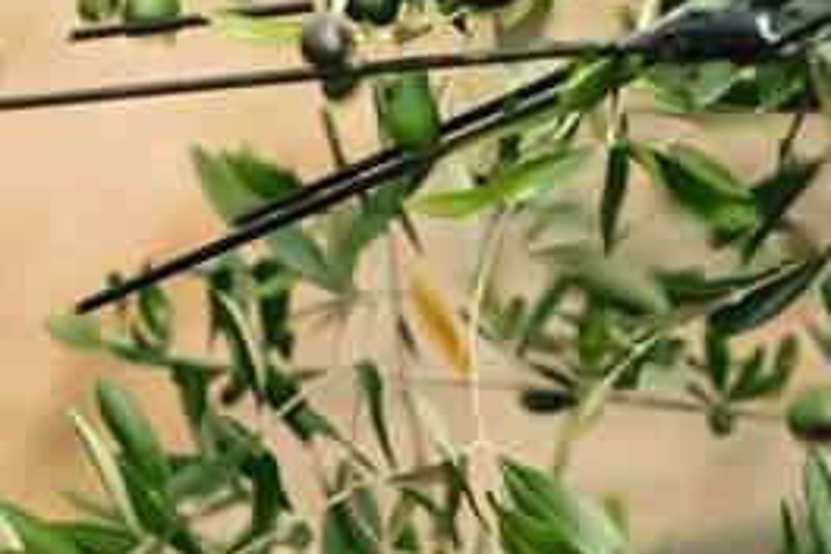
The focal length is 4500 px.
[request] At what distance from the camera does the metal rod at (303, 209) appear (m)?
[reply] 1.25 metres.
